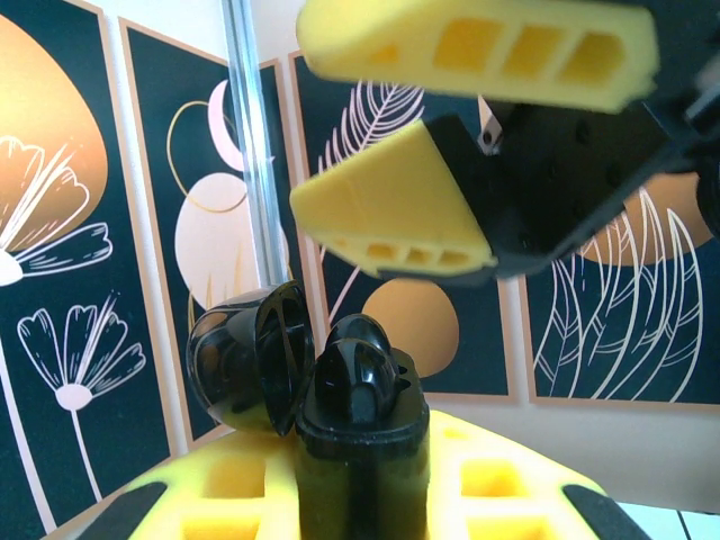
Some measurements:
Measured from the camera, the black earbud at <356, 377> is 2.5 in away.
Measured from the camera, the black charging case at <362, 439> is 2.3 in away.
Measured from the camera, the surface at <235, 440> is 3.0 in away.
Measured from the camera, the surface at <521, 38> is 2.9 in away.
Measured from the camera, the surface at <420, 439> is 2.4 in away.
